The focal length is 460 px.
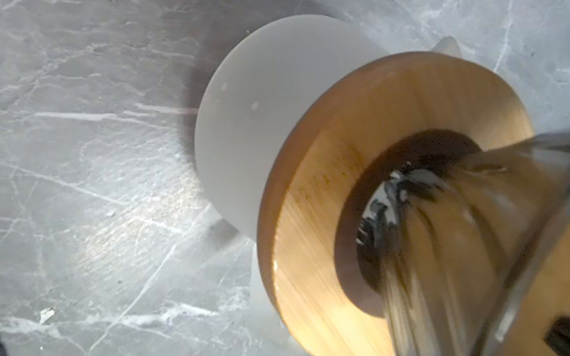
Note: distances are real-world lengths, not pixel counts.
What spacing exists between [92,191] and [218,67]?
0.254 ft

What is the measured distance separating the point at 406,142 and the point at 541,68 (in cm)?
20.9

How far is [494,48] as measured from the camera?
0.28m

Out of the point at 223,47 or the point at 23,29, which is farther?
the point at 223,47

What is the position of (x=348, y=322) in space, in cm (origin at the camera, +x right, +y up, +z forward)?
(1.9, -4.1, 15.6)

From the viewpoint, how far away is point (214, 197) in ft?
0.71

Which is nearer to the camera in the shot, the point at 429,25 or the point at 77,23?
the point at 77,23

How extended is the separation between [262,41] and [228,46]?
17 millimetres

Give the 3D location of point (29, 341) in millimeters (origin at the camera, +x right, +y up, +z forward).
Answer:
(-120, -70, 219)

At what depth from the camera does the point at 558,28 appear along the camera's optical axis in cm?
29.2

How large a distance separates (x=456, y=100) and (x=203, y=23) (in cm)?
11.1

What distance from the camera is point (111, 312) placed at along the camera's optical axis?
0.23m

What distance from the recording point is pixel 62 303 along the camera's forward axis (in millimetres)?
219

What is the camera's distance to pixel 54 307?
0.22 meters

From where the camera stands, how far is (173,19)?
190 mm

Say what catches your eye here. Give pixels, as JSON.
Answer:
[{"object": "frosted white cup", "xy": [252, 99]}, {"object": "wood ring", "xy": [325, 215]}]

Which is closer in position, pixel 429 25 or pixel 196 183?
pixel 196 183

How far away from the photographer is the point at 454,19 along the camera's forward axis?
25.5 cm
